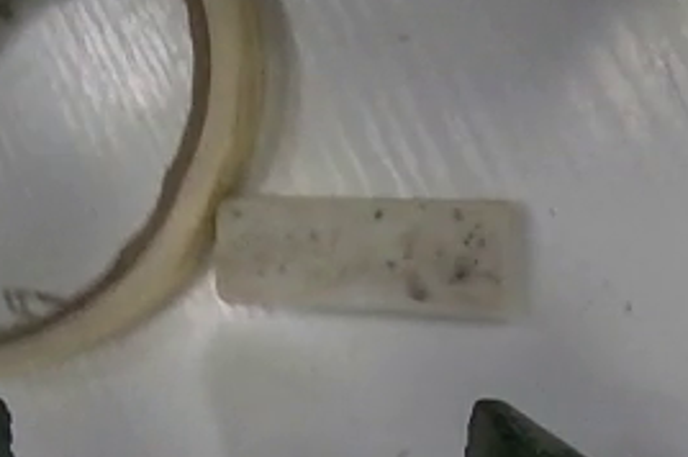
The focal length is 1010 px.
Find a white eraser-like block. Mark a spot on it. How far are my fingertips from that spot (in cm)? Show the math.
Where the fingertips would meet: pixel (233, 420), depth ≈ 14.9 cm
White eraser-like block: pixel (373, 255), depth ≈ 18.3 cm
Forward = object depth - fingertip depth = 18.3 - 14.9 = 3.4 cm
Right of the fingertips ≈ 2.4 cm
Down from the fingertips ≈ -2.6 cm
Total distance = √(forward² + right² + down²) = √(3.4² + 2.4² + (-2.6)²) = 4.9 cm
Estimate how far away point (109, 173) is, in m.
0.206
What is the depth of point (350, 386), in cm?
19.8
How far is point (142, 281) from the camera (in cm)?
19.1
